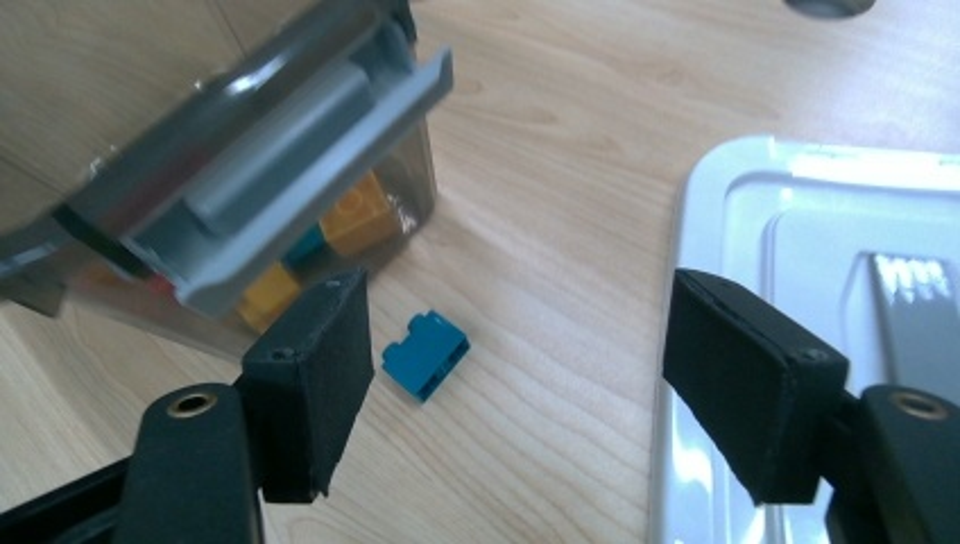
The teal-blue brick located at [426, 354] is approximately 3.2 centimeters in width.
The distance between the lens and the teal-blue brick located at [426, 354] is 19.5 centimeters.
Looking through the camera, the white lid located at [818, 227] is about 20.9 centimeters away.
